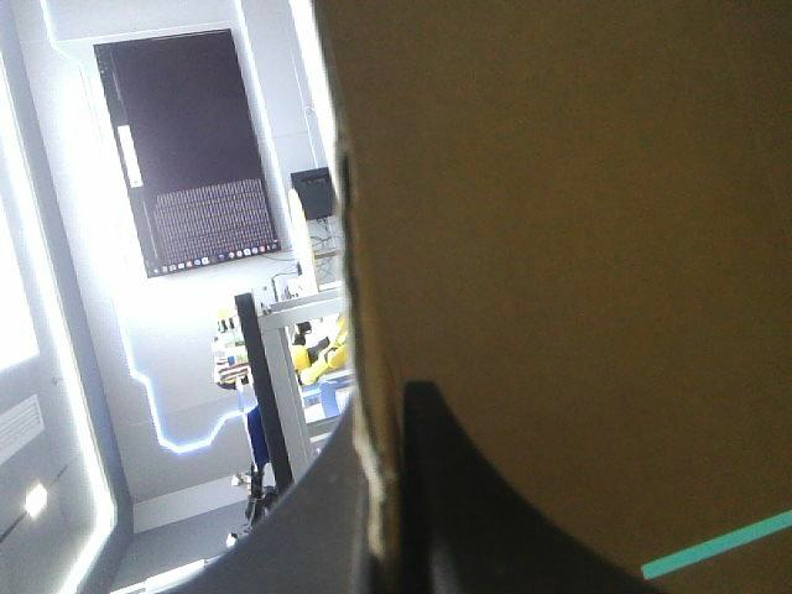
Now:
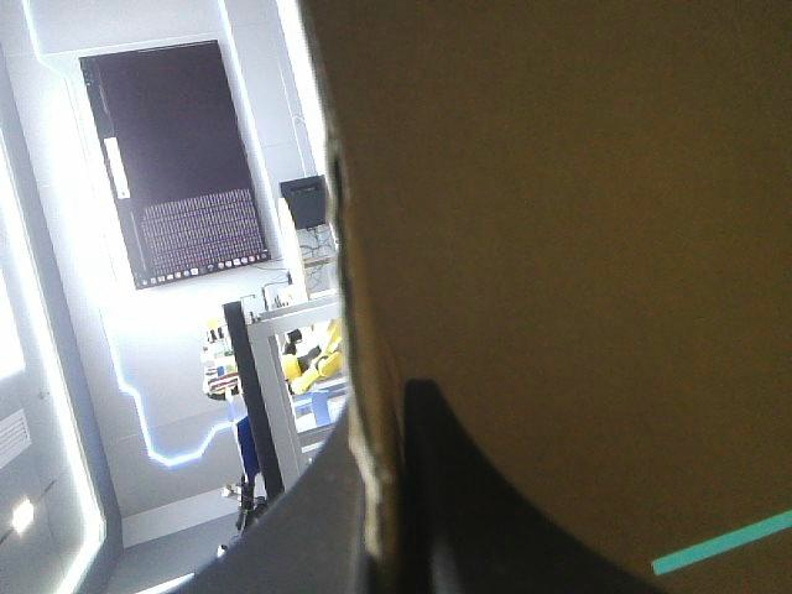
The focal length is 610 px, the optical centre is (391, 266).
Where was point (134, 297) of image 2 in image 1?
[145, 285]
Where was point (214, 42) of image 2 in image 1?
[227, 31]
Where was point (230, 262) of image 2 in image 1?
[241, 252]
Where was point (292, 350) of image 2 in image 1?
[302, 341]
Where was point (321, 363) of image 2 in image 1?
[330, 354]
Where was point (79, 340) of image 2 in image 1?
[92, 327]
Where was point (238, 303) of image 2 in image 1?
[249, 295]
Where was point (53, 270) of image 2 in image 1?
[67, 257]
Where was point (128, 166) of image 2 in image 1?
[140, 154]
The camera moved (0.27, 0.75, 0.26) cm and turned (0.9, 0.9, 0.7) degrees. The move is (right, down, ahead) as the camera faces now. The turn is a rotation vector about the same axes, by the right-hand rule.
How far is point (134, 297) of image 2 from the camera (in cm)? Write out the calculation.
In image 1: (145, 285)
Lens distortion: small
Without the rotation = (145, 285) rotated by (-0.9, -0.9, -0.7) degrees = (134, 298)
Disparity in y = 298 - 297 = 1 px, too small to triangulate
Depth by eye ≈ 506.2 cm
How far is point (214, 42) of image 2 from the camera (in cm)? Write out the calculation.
In image 1: (227, 31)
Lens distortion: small
Without the rotation = (227, 31) rotated by (-0.9, -0.9, -0.7) degrees = (215, 43)
Disparity in x = 215 - 214 = 1 px, too small to triangulate
Depth by eye ≈ 517.5 cm
